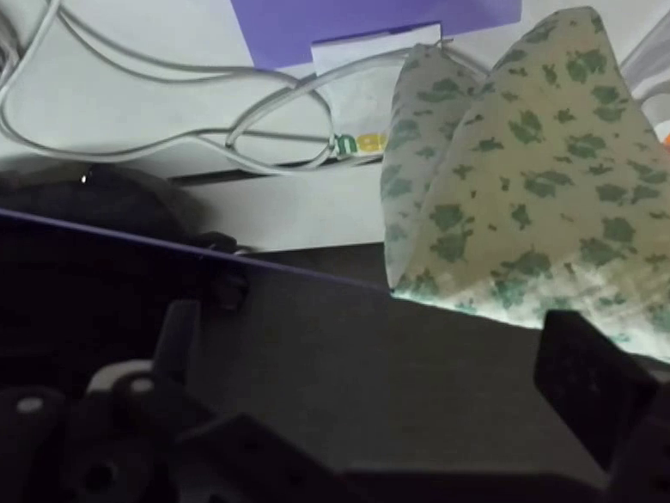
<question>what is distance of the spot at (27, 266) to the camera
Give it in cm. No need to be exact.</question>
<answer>The spot at (27, 266) sits about 77 cm away.</answer>
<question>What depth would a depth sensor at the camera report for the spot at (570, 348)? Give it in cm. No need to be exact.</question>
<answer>About 15 cm.</answer>
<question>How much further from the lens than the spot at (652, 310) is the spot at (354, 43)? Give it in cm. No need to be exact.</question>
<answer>It's 36 cm deeper.</answer>
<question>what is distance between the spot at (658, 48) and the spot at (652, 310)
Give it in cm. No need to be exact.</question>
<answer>About 45 cm.</answer>
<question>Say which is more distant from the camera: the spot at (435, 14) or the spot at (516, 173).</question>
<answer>The spot at (435, 14) is the farther one.</answer>
